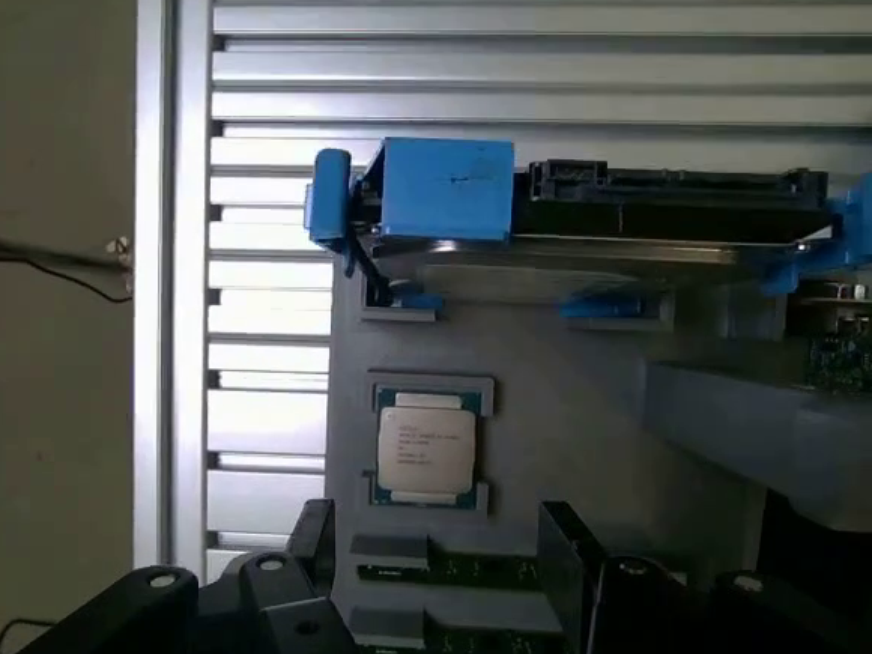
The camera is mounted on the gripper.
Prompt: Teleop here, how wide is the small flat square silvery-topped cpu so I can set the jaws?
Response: 0.043 meters

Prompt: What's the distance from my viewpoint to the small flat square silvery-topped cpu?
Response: 0.259 meters

